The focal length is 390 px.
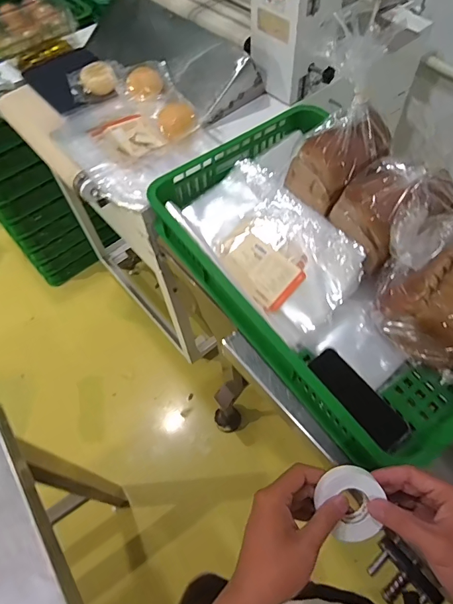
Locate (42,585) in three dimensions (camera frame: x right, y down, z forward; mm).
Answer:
(-254, 391, 535)

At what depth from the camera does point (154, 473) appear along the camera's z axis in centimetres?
140.2

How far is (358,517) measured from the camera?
14.56 inches

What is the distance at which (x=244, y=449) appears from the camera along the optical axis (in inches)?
55.72

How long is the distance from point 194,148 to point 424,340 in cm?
55.0

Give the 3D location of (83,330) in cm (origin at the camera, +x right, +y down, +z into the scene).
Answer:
(-65.3, 12.8, 176.3)

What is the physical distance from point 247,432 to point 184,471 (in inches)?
10.60

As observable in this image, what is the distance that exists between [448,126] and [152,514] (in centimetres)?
173.9

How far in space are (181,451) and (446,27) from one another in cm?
177.0

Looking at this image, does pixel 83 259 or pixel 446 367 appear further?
pixel 83 259

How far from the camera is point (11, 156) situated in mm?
1386

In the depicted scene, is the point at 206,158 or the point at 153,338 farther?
the point at 153,338

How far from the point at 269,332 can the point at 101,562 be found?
1132 millimetres

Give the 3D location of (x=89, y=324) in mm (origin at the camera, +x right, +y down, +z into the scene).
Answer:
(-628, 102, 1779)

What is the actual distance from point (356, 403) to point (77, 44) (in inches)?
44.69

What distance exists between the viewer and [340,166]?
23.09 inches

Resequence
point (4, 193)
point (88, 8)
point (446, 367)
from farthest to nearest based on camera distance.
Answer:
point (4, 193)
point (88, 8)
point (446, 367)

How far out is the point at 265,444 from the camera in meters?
1.40

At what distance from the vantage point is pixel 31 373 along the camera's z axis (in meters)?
1.60

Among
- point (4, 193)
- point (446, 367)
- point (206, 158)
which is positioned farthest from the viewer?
point (4, 193)

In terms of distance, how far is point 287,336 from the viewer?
60.9 centimetres

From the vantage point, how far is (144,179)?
0.75 metres

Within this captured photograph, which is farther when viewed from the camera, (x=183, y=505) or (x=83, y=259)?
(x=83, y=259)
